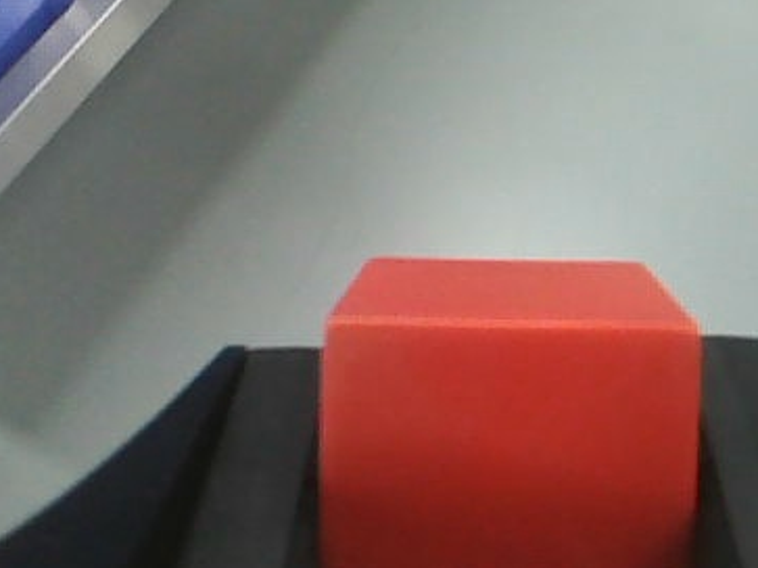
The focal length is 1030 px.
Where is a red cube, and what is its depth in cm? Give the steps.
Pixel: (512, 404)
Edge pixels: (320, 471), (696, 477)
Apparent size = sqrt((696 - 320)^2 + (477 - 471)^2) = 376 px
Real size ≈ 3.6 cm
Distance = focal length * real size / apparent size = 1030 * 3.6 / 376 = 9.9 cm
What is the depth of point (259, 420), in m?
0.103
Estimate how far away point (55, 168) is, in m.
1.289
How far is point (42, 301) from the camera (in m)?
1.196
